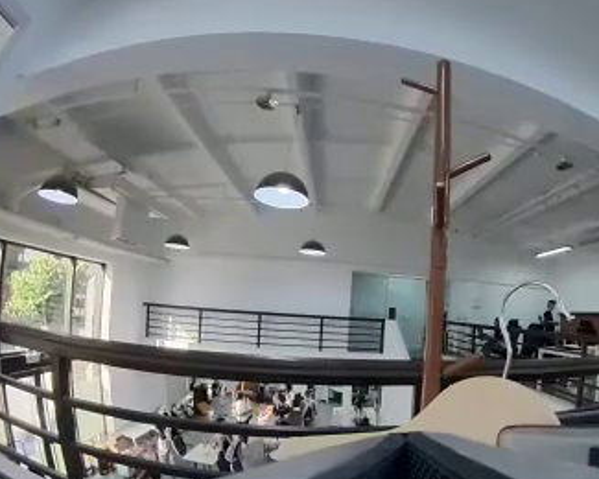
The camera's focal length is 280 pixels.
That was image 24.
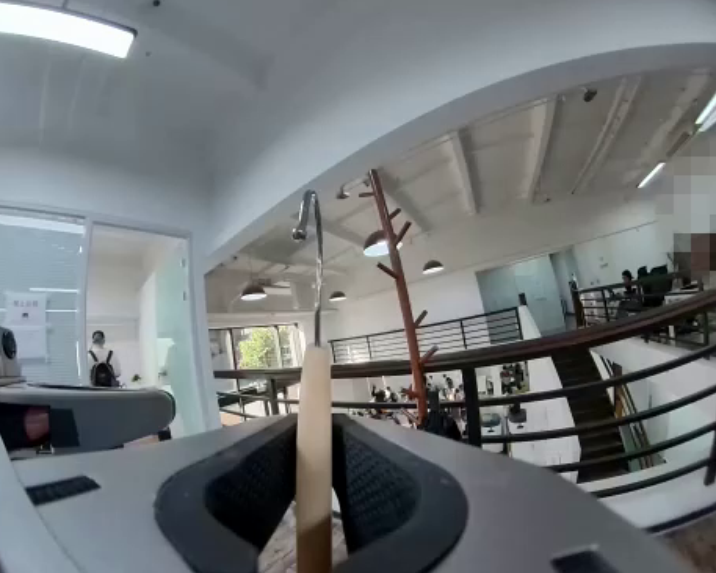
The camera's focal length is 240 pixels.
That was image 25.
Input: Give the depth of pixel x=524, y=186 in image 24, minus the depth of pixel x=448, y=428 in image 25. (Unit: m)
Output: 3.44 m
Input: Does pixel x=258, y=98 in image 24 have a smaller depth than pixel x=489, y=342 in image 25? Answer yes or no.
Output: yes
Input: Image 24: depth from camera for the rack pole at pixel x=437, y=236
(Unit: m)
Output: 0.48 m
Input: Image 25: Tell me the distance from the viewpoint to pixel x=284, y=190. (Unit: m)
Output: 1.62 m
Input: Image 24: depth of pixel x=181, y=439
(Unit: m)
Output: 5.56 m
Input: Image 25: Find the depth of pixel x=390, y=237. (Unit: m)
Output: 0.84 m
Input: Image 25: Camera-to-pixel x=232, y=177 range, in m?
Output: 2.07 m
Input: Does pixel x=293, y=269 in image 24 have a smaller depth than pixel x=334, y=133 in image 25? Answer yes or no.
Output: no
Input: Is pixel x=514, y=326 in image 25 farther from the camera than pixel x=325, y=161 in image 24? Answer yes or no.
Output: yes
